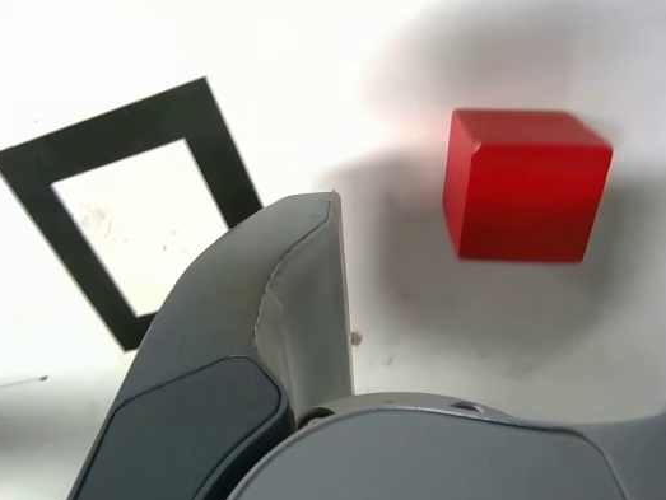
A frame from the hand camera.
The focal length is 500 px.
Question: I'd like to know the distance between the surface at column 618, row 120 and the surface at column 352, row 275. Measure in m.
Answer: ~0.116 m.

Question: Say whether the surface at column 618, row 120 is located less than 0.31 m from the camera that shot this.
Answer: Yes.

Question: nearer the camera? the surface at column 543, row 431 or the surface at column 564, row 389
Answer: The surface at column 543, row 431.

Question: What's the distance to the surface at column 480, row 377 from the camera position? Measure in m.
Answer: ~0.239 m.

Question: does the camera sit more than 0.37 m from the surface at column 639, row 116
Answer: No.

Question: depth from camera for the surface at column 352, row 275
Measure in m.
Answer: ~0.214 m.

